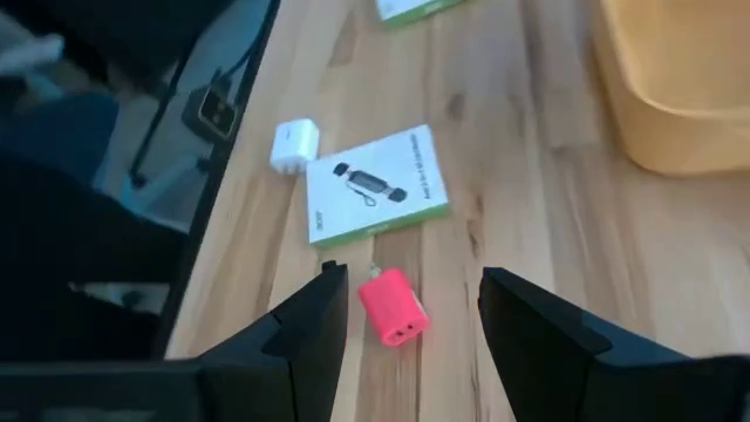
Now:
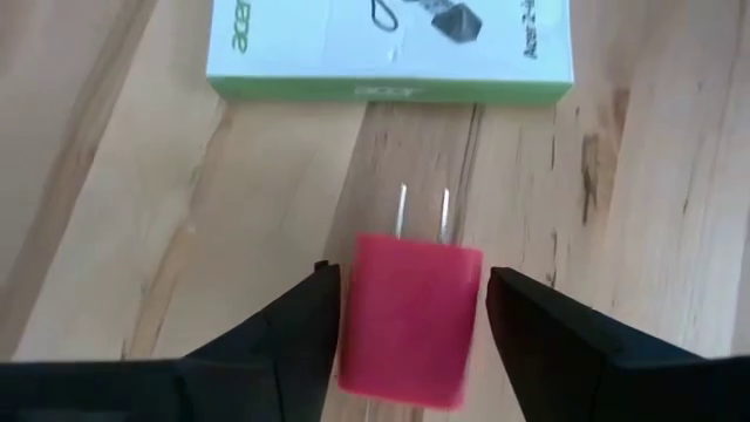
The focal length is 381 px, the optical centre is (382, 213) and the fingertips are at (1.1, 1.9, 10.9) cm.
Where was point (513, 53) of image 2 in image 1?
[421, 199]
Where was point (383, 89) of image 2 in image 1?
[377, 228]
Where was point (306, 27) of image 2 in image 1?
[342, 214]
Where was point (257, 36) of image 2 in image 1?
[325, 223]
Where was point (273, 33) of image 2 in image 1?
[331, 219]
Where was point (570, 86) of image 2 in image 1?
[448, 203]
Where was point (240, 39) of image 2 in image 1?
[320, 225]
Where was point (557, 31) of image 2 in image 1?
[436, 185]
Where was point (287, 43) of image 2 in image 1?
[337, 222]
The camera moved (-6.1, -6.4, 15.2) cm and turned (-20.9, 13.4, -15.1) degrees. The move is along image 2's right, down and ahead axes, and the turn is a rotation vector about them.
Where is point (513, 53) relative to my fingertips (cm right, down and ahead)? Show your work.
Same point in image 1: (421, 199)
Lens distortion: small
Corrected for the turn = (421, 199) rotated by (20.9, -13.4, 15.1) degrees = (353, 52)
Shift in x = 353 − 513 = -160 px
Pixels from centre = 353 − 382 = -29 px
Depth = (focal length × move right − pixels from centre × move ahead) ÷ shift = (381 × (-6.1) − (-29) × 15.2) ÷ (-160) = (-2324.1 − (-440.8)) ÷ (-160) = -1883.3 ÷ (-160) = 11.8 cm
Right of the camera = (x − centre x) × depth ÷ focal length = (513 − 382) × 11.8 ÷ 381 = 4.1 cm
Down from the camera = (y − centre y) × depth ÷ focal length = (53 − 213) × 11.8 ÷ 381 = -5.0 cm
From the fingertips = (right, down, depth) − fingertips = (4.1, -5.0, 11.8) − (1.1, 1.9, 10.9) = (3.0, -6.9, 0.9) cm
Between the fingers? no
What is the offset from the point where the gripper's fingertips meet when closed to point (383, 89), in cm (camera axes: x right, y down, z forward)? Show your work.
Same point in image 1: (377, 228)
Lens distortion: small
Corrected for the turn = (377, 228) rotated by (20.9, -13.4, 15.1) degrees = (299, 69)
Shift in x = 299 − 383 = -84 px
Pixels from centre = 299 − 382 = -83 px
Depth = (focal length × move right − pixels from centre × move ahead) ÷ shift = (381 × (-6.1) − (-83) × 15.2) ÷ (-84) = (-2324.1 − (-1261.6)) ÷ (-84) = -1062.5 ÷ (-84) = 12.6 cm
Right of the camera = (x − centre x) × depth ÷ focal length = (383 − 382) × 12.6 ÷ 381 = 0.0 cm
Down from the camera = (y − centre y) × depth ÷ focal length = (89 − 213) × 12.6 ÷ 381 = -4.1 cm
From the fingertips = (right, down, depth) − fingertips = (0.0, -4.1, 12.6) − (1.1, 1.9, 10.9) = (-1.1, -6.0, 1.7) cm
Between the fingers? no
